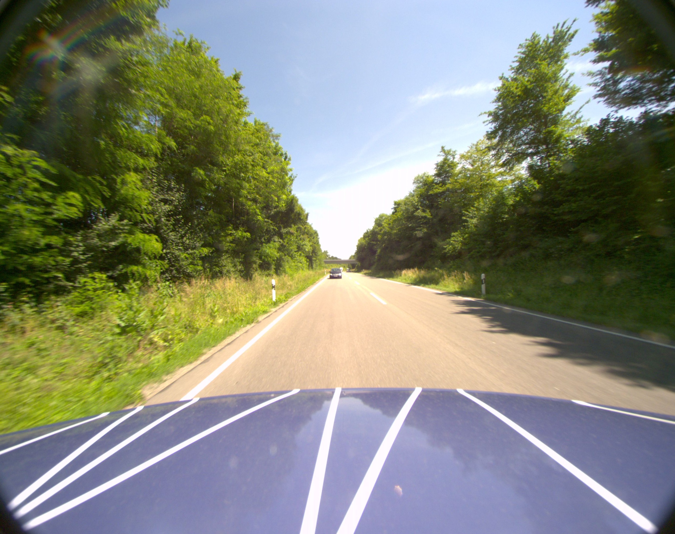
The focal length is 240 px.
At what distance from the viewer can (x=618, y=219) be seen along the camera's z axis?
10624mm

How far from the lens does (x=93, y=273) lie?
6726mm

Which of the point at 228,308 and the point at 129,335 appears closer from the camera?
the point at 129,335

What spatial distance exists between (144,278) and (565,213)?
20.6 m

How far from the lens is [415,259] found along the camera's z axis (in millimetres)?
34582

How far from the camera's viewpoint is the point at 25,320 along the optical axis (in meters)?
4.84

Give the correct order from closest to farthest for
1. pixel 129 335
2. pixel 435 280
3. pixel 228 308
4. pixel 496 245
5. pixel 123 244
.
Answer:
pixel 129 335, pixel 123 244, pixel 228 308, pixel 435 280, pixel 496 245

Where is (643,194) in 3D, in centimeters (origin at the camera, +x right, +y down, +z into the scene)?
(1306, -323, 1017)

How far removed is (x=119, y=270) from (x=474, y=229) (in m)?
24.6

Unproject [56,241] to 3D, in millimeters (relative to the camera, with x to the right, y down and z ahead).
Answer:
(-6793, -683, 5706)

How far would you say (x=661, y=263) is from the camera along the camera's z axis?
26.8 ft

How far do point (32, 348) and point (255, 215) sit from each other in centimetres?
1329

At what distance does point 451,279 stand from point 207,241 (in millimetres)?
14927

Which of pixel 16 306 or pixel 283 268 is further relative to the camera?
pixel 283 268

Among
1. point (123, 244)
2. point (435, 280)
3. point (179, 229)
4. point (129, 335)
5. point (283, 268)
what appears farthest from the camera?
point (283, 268)

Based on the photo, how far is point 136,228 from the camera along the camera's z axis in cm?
814

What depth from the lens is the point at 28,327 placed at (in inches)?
190

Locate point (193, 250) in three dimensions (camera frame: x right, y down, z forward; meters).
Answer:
(-6.56, -0.85, 10.66)

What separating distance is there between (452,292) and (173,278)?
13.6 metres

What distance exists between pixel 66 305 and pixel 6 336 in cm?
154

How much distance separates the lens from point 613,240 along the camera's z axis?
32.4 ft

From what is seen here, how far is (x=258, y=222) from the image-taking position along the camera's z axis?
1639 centimetres
